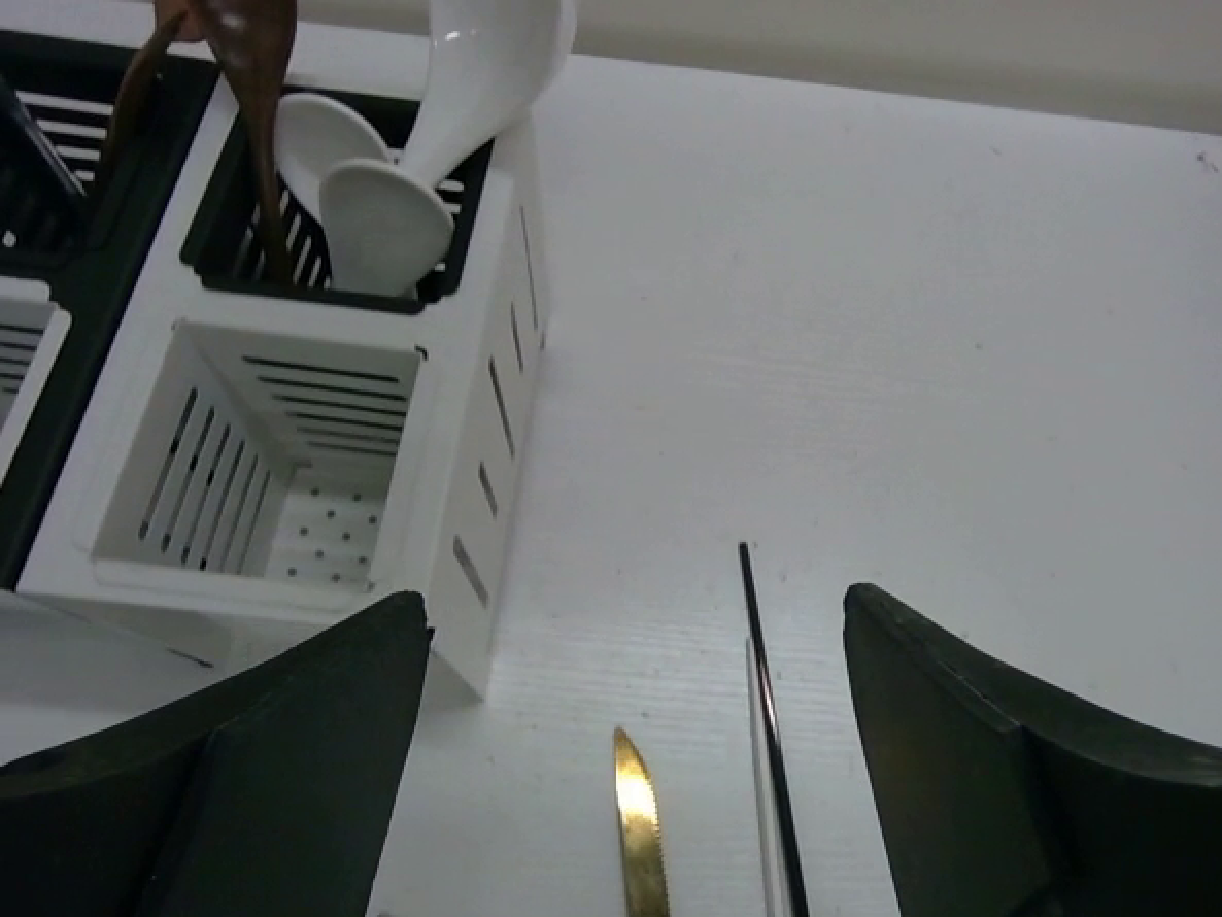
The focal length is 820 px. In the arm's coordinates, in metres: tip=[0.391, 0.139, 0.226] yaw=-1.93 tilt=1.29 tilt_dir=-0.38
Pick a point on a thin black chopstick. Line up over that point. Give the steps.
Thin black chopstick: pixel (798, 905)
Where the gripper would land: (612, 747)
Gap right in the picture ~ 0.074 m
Gap up in the picture ~ -0.060 m
Picture right, in the arm's axes = (cos(yaw), sin(yaw)) = (cos(-1.93), sin(-1.93)) = (-0.352, -0.936)
Picture up, in the arm's axes = (-sin(yaw), cos(yaw)) = (0.936, -0.352)
Move = gap right * picture right + gap up * picture up = 0.074 * (-0.352, -0.936) + (-0.060) * (0.936, -0.352) = (-0.082, -0.048) m
Goal = tip + move = (0.391, 0.139) + (-0.082, -0.048) = (0.309, 0.091) m
Distance to move = sqrt((-0.082)**2 + (-0.048)**2) = 0.095 m
Already lined up (within 0.02 m)? 0.095 >= 0.02, so no
